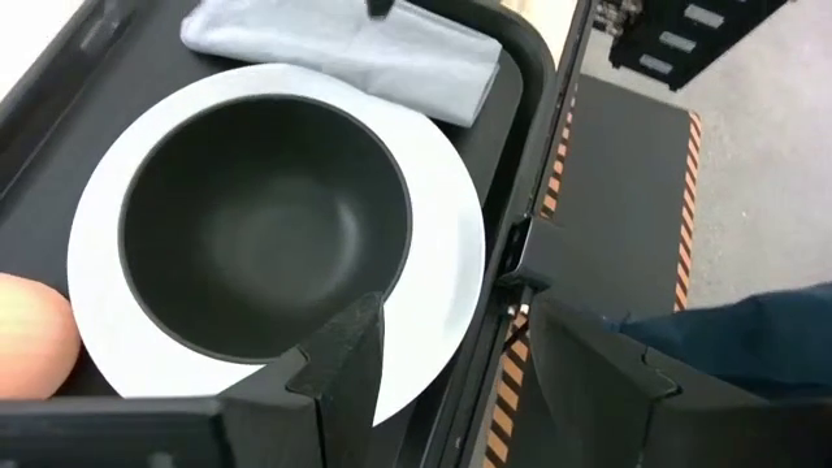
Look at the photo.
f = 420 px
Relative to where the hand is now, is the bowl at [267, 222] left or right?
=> Left
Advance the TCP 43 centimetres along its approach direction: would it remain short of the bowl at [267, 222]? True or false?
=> False
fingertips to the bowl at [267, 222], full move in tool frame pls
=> Left 11.4 centimetres, down 3.2 centimetres, forward 17.5 centimetres
